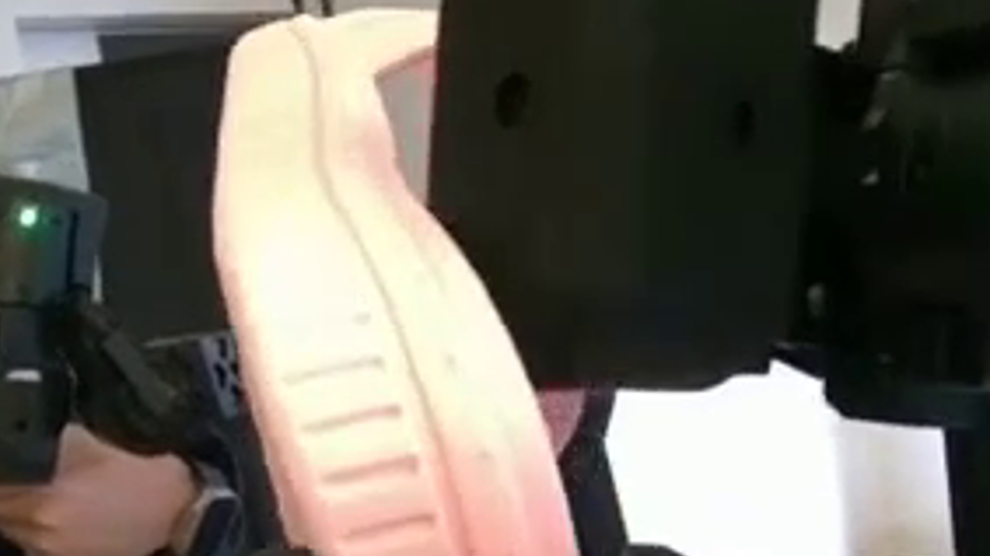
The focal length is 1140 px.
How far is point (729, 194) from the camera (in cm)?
13.9
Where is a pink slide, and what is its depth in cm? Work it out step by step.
Pixel: (400, 424)
Edge pixels: (269, 462), (533, 392)
Apparent span = √((533 - 269)² + (462 - 392)²) = 273 px
Actual span ≈ 2.7 cm
Distance = focal length × actual span / apparent span = 1140 × 2.7 / 273 = 11.3 cm
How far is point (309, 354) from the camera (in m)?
0.11
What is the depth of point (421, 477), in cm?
11.1
